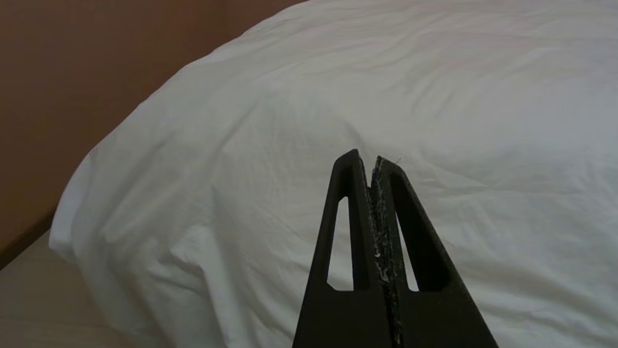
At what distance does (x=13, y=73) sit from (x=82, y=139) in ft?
1.059

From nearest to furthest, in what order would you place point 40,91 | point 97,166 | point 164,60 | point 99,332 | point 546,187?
1. point 546,187
2. point 97,166
3. point 99,332
4. point 40,91
5. point 164,60

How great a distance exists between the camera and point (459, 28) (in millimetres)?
906

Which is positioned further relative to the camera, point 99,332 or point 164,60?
point 164,60

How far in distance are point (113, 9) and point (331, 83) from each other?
1417 millimetres

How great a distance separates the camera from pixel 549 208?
45.1cm

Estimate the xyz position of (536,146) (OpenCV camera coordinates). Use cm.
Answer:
(27.8, -3.4, 46.2)

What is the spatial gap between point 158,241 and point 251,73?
0.276m

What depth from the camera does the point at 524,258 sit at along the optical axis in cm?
45.7

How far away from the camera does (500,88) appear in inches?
21.60

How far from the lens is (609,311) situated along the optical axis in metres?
0.448

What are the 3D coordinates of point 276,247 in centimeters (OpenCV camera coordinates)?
(-4.2, 9.4, 51.3)

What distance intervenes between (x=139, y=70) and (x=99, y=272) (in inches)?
54.47

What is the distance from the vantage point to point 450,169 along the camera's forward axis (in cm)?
47.6

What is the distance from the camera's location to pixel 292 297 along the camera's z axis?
508 mm

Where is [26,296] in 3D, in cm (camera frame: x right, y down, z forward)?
(-72.6, 31.7, 106.6)

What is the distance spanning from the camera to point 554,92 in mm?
531

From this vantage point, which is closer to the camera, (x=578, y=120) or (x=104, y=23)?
(x=578, y=120)

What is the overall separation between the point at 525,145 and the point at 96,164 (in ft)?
2.023

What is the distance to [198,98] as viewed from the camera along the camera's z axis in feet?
1.931

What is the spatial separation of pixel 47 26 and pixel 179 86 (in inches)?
38.65

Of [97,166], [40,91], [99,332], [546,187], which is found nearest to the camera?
[546,187]
